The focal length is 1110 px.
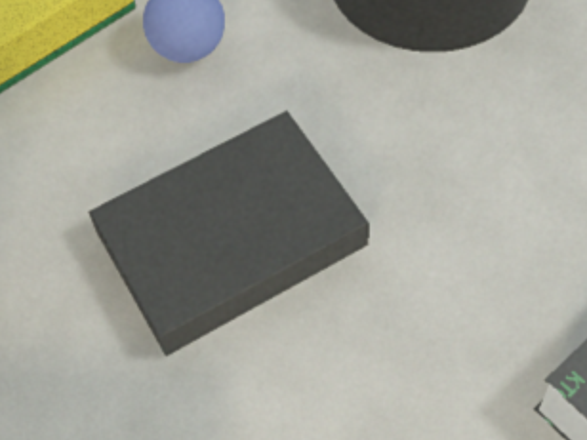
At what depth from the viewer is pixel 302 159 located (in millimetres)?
524

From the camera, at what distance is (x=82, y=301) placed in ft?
1.70

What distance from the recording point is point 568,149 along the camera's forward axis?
0.55 meters

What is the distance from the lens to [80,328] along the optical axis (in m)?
0.51

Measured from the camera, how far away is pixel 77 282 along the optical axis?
1.715 feet

